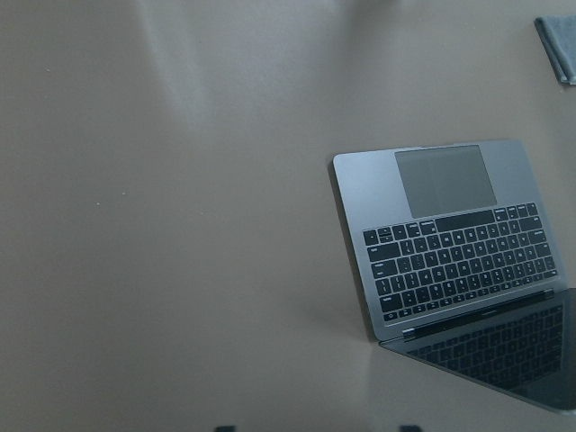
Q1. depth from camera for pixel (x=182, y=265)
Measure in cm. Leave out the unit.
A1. 40.2

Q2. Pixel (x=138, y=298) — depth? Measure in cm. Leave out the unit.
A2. 38.1

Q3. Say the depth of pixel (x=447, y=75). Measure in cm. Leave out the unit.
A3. 58.9

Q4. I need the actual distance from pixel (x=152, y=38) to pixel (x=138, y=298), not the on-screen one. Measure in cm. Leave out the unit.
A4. 27.7

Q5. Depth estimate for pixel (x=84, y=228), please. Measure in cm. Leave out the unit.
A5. 38.1

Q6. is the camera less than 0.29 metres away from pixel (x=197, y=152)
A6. No

